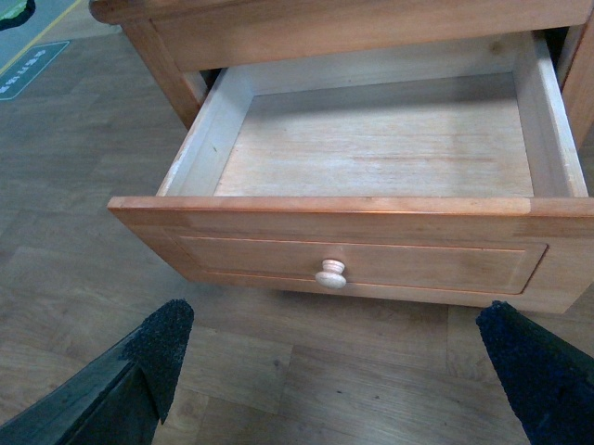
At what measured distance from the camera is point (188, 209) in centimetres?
29.1

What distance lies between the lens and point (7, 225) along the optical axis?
104.1 centimetres

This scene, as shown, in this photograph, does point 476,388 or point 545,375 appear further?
point 476,388

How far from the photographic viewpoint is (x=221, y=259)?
354mm

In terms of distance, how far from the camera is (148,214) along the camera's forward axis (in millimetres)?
312

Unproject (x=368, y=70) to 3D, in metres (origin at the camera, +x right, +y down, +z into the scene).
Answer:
(0.090, -0.201, 0.471)

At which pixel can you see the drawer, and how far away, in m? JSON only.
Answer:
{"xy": [326, 206], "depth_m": 0.254}

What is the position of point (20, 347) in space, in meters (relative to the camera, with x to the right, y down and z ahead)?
(-0.593, 0.258, 0.784)

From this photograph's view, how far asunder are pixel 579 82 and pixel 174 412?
0.699 metres

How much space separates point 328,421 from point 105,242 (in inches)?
26.55

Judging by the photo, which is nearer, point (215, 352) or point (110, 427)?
point (110, 427)

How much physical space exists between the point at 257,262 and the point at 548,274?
232mm

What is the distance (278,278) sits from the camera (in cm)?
36.5

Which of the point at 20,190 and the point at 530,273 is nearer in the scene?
the point at 530,273

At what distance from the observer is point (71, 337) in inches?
30.06

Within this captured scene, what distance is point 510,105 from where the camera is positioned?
402 mm

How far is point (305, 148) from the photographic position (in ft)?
1.476

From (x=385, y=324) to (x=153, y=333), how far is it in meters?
0.566
